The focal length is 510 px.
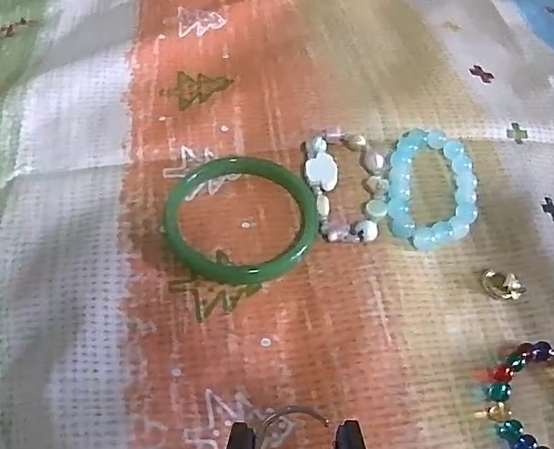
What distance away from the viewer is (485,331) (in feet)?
0.724

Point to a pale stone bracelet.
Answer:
(344, 187)

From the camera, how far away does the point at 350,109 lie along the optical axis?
0.968 ft

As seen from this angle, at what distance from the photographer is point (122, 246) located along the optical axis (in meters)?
0.232

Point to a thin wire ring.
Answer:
[294, 447]

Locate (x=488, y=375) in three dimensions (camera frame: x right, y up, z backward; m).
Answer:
(0.095, -0.065, -0.208)

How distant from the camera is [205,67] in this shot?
0.312 m

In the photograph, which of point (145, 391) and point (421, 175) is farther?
point (421, 175)

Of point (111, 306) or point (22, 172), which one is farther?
point (22, 172)

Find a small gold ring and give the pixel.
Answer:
(504,285)

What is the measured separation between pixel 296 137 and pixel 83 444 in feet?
0.619

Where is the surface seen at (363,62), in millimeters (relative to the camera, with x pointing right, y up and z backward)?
(55, 108, -324)

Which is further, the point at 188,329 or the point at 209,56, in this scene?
the point at 209,56

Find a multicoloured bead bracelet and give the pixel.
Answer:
[541,406]

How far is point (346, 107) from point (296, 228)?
0.093 meters

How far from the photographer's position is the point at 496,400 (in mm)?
200

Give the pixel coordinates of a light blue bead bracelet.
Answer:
(430,190)

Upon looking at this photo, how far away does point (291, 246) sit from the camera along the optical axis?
0.788 ft

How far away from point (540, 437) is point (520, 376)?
30 millimetres

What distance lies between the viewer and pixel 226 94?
298 mm

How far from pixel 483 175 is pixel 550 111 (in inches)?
3.82

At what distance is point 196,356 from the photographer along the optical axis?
0.203 metres

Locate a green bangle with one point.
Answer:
[242,217]
